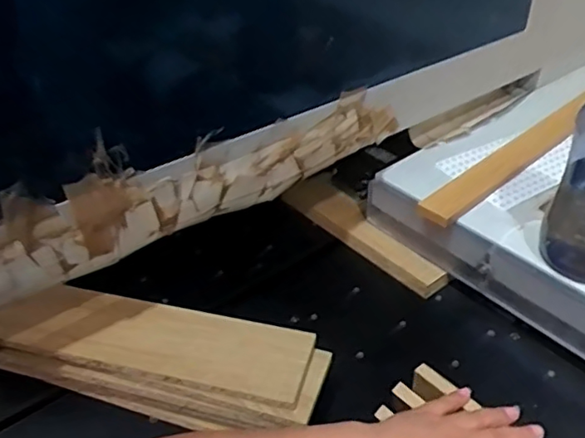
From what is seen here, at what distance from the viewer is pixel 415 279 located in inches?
30.21

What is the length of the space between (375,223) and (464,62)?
262 millimetres

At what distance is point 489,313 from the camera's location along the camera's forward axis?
74.1 cm

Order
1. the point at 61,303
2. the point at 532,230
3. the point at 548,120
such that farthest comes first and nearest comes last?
the point at 548,120, the point at 532,230, the point at 61,303

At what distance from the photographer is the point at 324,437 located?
0.432 m

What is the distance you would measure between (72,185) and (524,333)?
544 mm

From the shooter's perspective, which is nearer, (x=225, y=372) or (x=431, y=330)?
(x=225, y=372)

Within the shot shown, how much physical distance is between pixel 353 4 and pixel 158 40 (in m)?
0.369

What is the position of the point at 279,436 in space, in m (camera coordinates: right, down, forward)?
(-0.009, 0.158, 0.422)

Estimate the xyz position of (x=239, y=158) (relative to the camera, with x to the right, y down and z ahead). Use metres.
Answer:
(-0.055, -0.064, 0.619)

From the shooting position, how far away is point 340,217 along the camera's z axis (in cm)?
85.7

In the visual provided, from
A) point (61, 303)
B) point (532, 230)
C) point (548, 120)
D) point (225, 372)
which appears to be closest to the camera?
point (225, 372)

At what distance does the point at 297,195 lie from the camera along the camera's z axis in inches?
35.56

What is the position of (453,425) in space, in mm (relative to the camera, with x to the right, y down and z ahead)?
(133, 171, 476)

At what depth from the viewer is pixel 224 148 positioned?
60.0 cm

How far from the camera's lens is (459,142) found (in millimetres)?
853

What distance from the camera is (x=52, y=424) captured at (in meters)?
0.621

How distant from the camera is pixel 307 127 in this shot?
0.671 m

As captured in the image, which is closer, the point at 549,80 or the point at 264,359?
the point at 264,359

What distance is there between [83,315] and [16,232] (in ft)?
0.536

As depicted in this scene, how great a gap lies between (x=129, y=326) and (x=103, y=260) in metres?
0.091

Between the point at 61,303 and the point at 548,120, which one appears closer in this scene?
the point at 61,303

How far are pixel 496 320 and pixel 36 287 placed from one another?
0.530 metres
